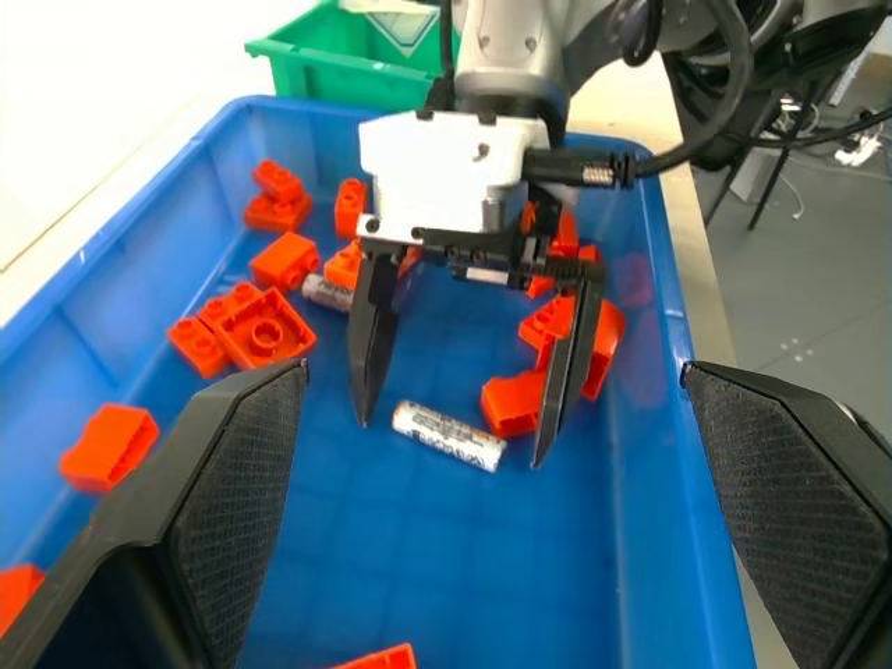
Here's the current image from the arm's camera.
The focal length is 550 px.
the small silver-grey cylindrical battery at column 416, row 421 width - 1.3 cm
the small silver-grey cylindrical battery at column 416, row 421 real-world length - 4.3 cm
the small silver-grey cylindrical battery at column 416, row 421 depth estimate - 21.0 cm
